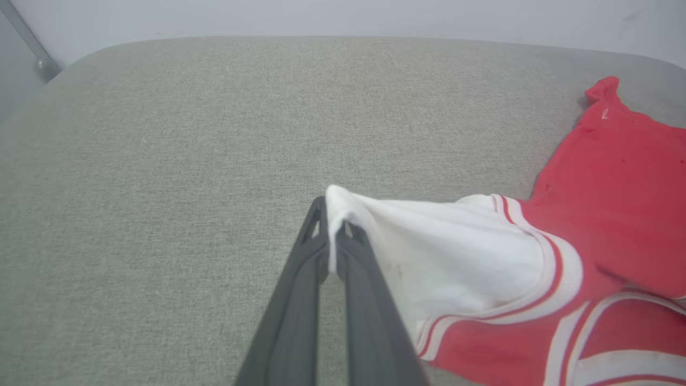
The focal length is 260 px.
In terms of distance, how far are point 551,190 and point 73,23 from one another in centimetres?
88.5

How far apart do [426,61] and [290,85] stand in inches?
7.28

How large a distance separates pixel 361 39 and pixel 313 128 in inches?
9.05

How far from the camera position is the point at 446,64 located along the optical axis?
0.343m

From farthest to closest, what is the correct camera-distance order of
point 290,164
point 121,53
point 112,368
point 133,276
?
point 121,53
point 290,164
point 133,276
point 112,368

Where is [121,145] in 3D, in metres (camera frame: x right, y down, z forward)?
(-0.193, -0.035, 0.227)

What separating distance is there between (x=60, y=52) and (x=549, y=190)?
948 mm

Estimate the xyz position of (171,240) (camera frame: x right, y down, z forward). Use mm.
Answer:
(-114, 38, 175)

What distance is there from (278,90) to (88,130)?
185mm

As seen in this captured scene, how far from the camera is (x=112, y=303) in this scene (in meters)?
0.153

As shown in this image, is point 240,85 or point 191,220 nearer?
point 191,220

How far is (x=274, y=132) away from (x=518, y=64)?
352 mm

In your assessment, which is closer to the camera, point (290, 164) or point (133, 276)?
point (133, 276)

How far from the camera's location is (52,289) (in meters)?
0.155

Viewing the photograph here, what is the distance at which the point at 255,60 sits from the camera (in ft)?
1.078

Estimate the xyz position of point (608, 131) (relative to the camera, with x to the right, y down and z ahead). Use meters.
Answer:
(0.270, -0.054, 0.250)

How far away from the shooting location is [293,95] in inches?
10.94

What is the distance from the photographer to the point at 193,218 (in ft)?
0.609

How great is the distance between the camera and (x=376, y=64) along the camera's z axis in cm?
33.0

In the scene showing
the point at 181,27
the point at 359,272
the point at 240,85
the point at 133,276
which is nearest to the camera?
the point at 359,272

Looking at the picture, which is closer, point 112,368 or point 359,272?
point 359,272

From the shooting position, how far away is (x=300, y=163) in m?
0.218

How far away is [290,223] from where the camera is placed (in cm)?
18.6
